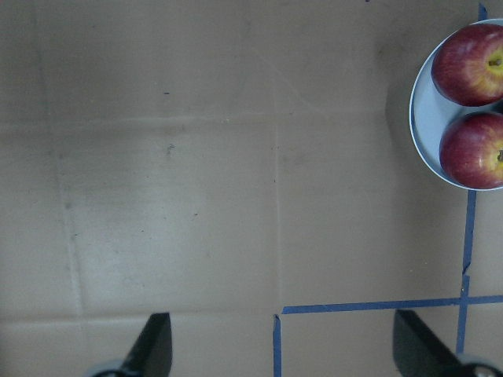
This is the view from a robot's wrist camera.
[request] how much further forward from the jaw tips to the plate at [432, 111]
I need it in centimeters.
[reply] 25.8cm
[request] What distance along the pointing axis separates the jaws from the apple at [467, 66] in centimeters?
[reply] 19.3cm
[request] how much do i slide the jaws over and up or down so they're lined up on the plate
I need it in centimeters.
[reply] right by 18.4cm, up by 11.8cm
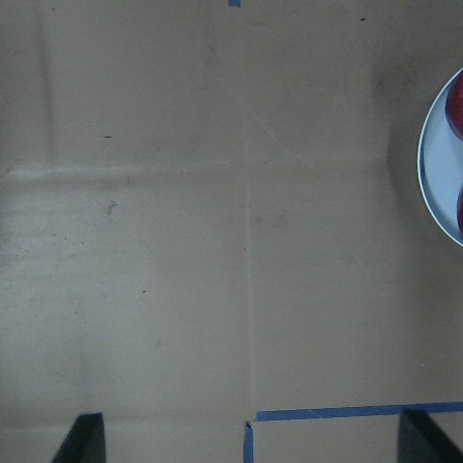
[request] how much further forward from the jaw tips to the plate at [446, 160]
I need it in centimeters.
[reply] 26.9cm
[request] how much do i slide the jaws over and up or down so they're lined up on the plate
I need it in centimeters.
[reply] right by 18.7cm, up by 10.9cm
